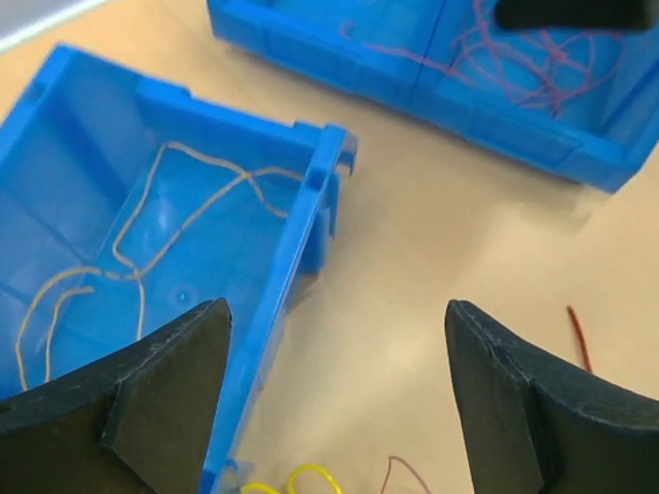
(1) is the gripper right of the blue bin seen at (39, 210)
Yes or no?
Solution: yes
(2) Measured only along the gripper's pointing direction, how far away from the fingertips is the blue bin seen at (39, 210) (cm)?
Solution: ~10.4 cm
